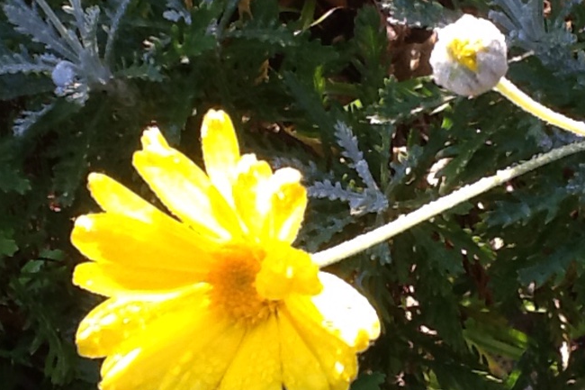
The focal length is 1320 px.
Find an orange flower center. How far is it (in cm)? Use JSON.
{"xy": [239, 286], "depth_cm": 20.9}
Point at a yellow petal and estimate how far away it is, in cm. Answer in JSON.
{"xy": [143, 243], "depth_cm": 20.0}
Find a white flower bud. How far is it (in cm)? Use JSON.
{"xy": [469, 56], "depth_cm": 18.9}
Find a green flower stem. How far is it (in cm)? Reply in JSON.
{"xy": [480, 190], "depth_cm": 19.0}
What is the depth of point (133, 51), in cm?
27.5
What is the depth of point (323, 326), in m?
0.191
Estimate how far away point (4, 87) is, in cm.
26.8
